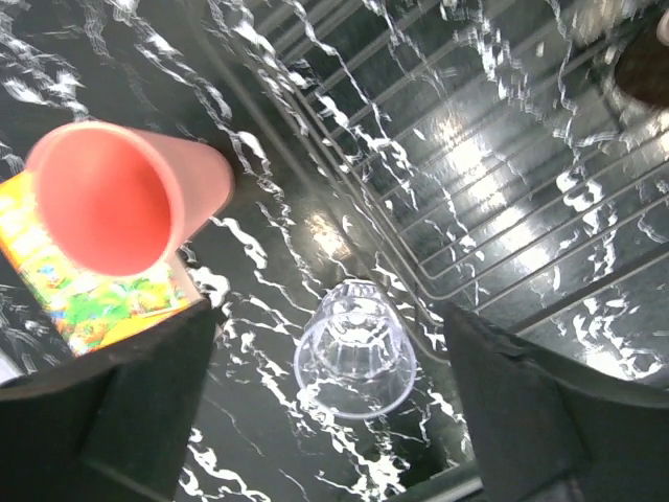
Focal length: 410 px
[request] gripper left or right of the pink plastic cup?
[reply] right
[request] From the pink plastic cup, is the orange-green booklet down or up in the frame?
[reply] down
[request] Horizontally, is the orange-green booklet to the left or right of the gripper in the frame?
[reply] left
